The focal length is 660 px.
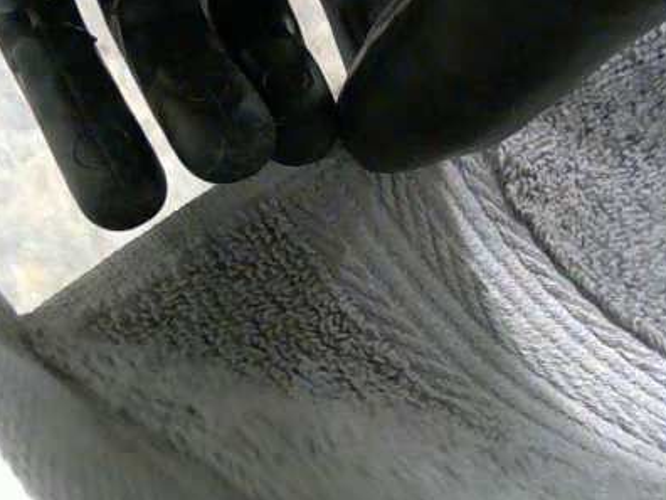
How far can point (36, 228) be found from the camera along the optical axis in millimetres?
521

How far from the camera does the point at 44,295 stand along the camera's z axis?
0.530 m

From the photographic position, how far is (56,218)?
1.732 feet

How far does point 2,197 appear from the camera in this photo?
1.660ft
